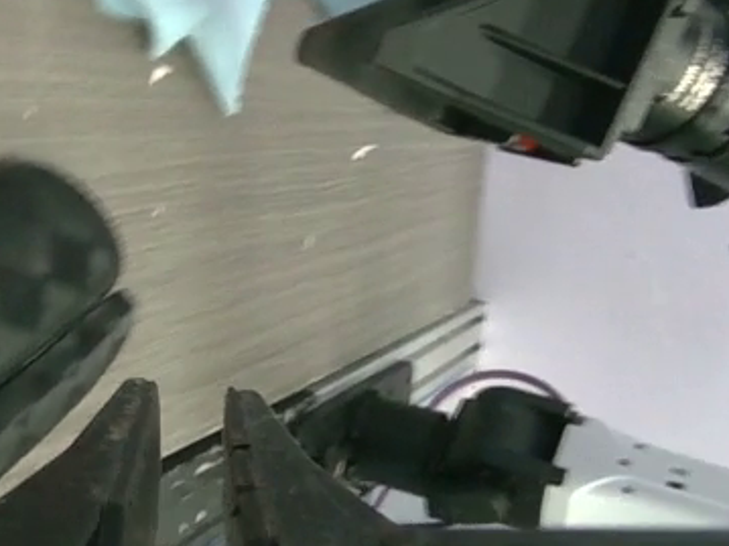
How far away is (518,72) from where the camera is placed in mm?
293

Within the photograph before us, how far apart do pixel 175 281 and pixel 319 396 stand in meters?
0.200

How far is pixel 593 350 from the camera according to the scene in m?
0.882

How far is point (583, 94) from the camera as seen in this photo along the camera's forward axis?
0.302 m

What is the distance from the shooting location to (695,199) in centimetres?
41.7

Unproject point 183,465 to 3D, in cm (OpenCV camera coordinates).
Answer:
(-9.6, 10.3, 45.8)

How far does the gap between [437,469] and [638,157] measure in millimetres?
385

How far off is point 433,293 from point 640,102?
49.2 cm

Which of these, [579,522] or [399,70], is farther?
[579,522]

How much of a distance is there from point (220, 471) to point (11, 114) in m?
0.256

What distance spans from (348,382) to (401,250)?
0.388 feet

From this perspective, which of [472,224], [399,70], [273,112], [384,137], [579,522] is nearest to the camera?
[399,70]

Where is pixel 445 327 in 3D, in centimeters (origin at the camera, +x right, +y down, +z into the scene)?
(6.9, 5.0, 82.2)

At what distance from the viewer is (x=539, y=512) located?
556 millimetres

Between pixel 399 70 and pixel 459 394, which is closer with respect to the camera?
pixel 399 70

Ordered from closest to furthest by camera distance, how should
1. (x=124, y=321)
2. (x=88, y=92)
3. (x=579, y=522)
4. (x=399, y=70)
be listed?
(x=399, y=70) → (x=124, y=321) → (x=88, y=92) → (x=579, y=522)

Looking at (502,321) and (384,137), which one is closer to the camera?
(384,137)

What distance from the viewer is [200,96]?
42.2cm

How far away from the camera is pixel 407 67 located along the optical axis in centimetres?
27.9

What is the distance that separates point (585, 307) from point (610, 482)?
344mm

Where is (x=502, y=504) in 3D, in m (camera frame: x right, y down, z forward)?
(0.082, 0.143, 0.565)

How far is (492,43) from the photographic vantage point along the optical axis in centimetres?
28.7

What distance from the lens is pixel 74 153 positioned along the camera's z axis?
13.68 inches
